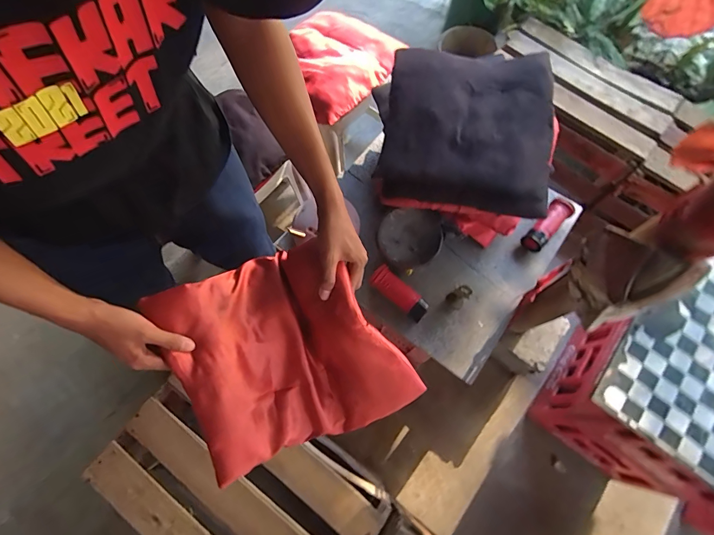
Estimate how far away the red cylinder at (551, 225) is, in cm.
96.3
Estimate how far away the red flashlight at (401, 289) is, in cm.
90.4
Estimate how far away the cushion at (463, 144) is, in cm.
77.4
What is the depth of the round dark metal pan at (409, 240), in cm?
92.3
